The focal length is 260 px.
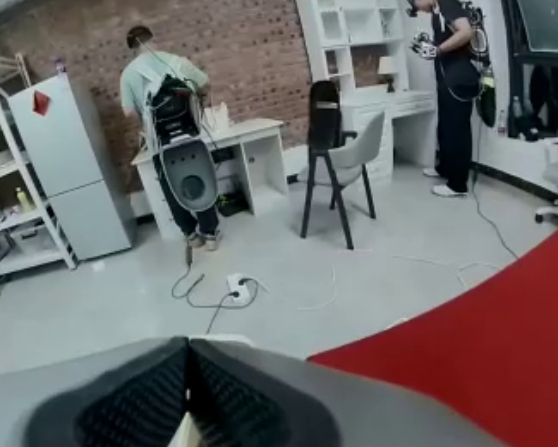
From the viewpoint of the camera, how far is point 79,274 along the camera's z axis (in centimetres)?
166.1

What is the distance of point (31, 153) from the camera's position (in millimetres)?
1281

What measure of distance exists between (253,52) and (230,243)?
1744 millimetres

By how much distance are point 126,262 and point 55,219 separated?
29.32 inches

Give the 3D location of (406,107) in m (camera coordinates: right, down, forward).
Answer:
(1.172, -0.986, 2.254)

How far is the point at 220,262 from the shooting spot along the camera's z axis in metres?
1.724

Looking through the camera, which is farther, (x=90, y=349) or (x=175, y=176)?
(x=175, y=176)

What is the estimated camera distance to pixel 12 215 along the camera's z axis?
4.551ft

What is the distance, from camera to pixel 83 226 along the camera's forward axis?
1660mm

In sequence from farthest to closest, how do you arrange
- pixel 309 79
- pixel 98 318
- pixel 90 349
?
pixel 309 79 > pixel 98 318 > pixel 90 349

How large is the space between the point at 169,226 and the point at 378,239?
5.073 ft

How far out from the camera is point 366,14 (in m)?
2.186

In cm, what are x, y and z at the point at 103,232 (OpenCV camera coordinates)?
(-138.5, 8.8, 175.5)

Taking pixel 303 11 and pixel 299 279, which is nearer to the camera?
pixel 299 279

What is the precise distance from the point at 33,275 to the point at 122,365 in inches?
106.21

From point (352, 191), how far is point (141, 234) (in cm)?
196.6

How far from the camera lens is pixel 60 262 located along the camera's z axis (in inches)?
71.84

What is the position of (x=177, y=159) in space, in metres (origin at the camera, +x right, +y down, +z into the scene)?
(-0.601, -0.401, 1.470)

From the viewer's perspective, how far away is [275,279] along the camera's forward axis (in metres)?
1.538

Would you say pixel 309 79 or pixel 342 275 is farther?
pixel 309 79

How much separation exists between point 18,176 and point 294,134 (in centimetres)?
283.8

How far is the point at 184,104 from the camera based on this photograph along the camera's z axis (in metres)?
1.412

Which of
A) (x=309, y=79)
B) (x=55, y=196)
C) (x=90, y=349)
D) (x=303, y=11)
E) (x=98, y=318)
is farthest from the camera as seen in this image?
(x=309, y=79)
